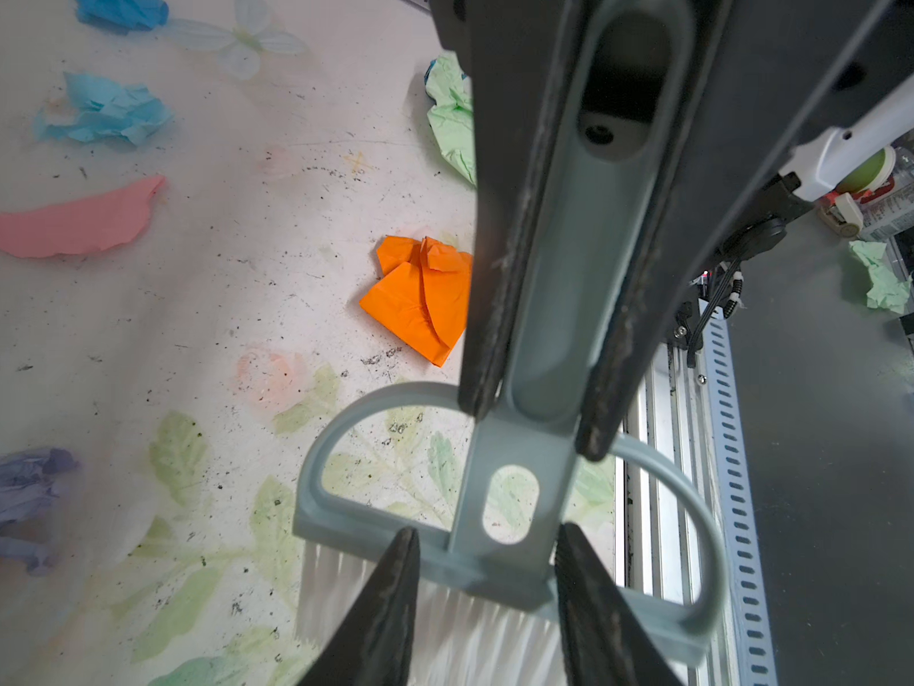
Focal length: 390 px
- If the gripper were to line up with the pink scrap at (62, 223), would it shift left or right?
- left
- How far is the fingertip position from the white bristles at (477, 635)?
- 1.8 cm
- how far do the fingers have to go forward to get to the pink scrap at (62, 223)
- 19.7 cm
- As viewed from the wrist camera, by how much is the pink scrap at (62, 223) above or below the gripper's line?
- up 3.3 cm
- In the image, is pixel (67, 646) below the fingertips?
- yes
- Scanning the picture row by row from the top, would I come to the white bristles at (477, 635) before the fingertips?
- no
